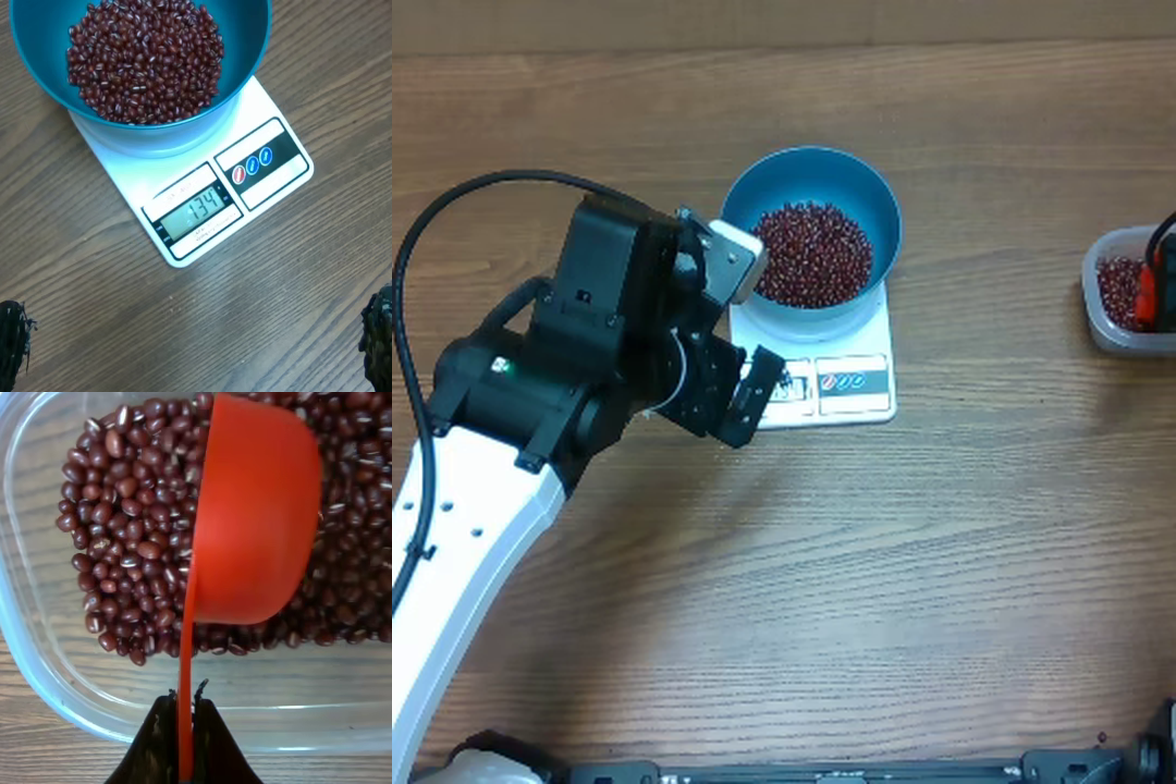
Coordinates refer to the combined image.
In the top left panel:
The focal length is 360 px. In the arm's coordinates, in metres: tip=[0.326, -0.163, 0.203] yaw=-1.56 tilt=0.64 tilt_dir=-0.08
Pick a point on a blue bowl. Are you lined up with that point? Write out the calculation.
Blue bowl: at (50, 55)
Spot straight below the gripper: (181, 281)
Offset right in the picture ≈ -0.099 m
Offset up in the picture ≈ 0.161 m
Picture right, in the arm's axes = (cos(yaw), sin(yaw)) = (cos(-1.56), sin(-1.56)) = (0.011, -1.000)
Picture up, in the arm's axes = (-sin(yaw), cos(yaw)) = (1.000, 0.011)
Move = offset right · picture right + offset up · picture up = -0.099 · (0.011, -1.000) + 0.161 · (1.000, 0.011) = (0.160, 0.101) m
Goal = tip + move = (0.326, -0.163) + (0.160, 0.101) = (0.486, -0.062) m
Length of the move = √(0.160² + 0.101²) = 0.189 m
Lined up (within 0.02 m)? 0.189 ≥ 0.02, so no
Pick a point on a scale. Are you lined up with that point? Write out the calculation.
Scale: at (225, 185)
Spot straight below the gripper: (181, 281)
Offset right in the picture ≈ 0.035 m
Offset up in the picture ≈ 0.080 m
Picture right, in the arm's axes = (cos(yaw), sin(yaw)) = (cos(-1.56), sin(-1.56)) = (0.011, -1.000)
Picture up, in the arm's axes = (-sin(yaw), cos(yaw)) = (1.000, 0.011)
Move = offset right · picture right + offset up · picture up = 0.035 · (0.011, -1.000) + 0.080 · (1.000, 0.011) = (0.080, -0.034) m
Goal = tip + move = (0.326, -0.163) + (0.080, -0.034) = (0.406, -0.197) m
Length of the move = √(0.080² + (-0.034)²) = 0.087 m
Lined up (within 0.02 m)? 0.087 ≥ 0.02, so no
